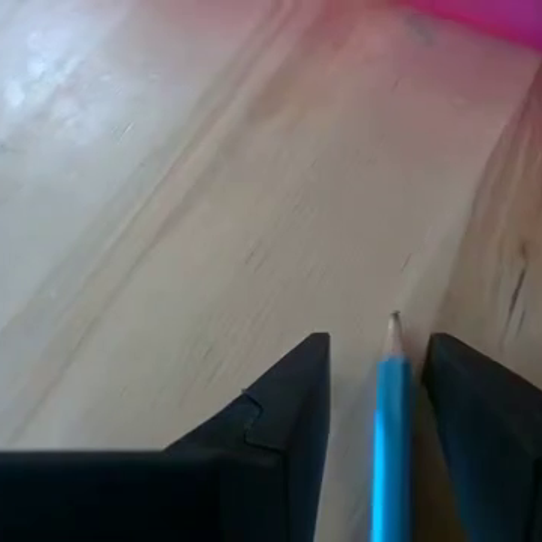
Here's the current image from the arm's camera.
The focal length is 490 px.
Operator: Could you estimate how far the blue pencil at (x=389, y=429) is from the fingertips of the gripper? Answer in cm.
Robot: 1.6
